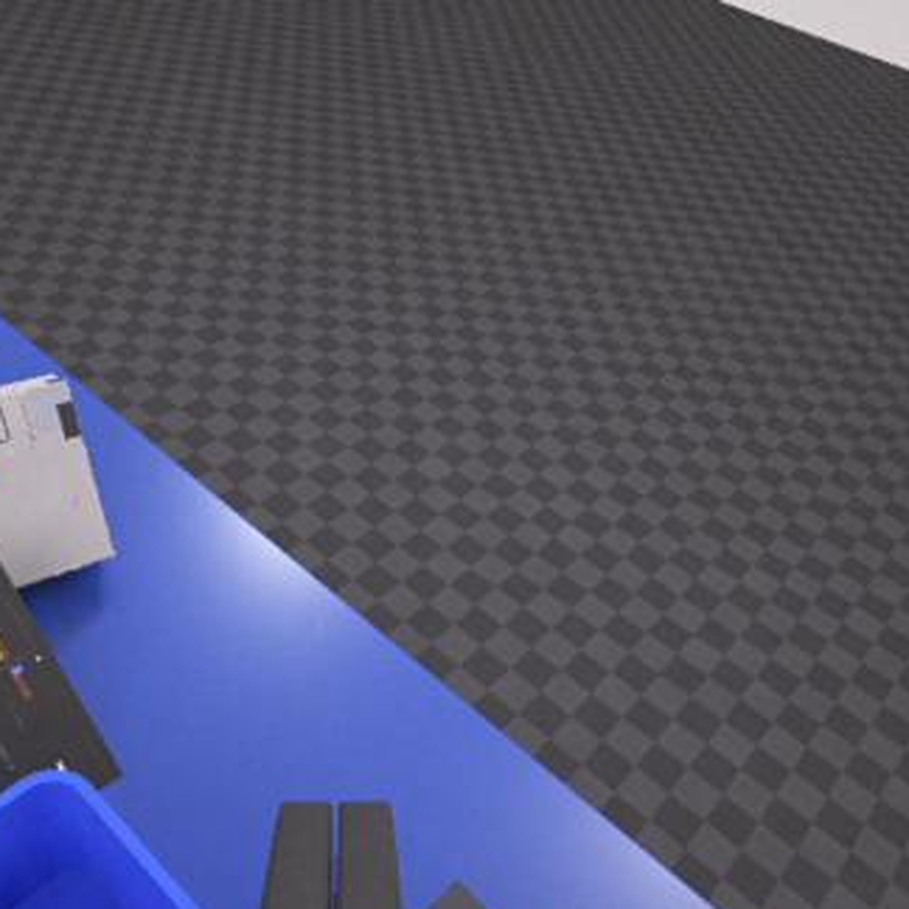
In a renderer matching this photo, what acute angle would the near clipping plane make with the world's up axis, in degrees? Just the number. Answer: 41
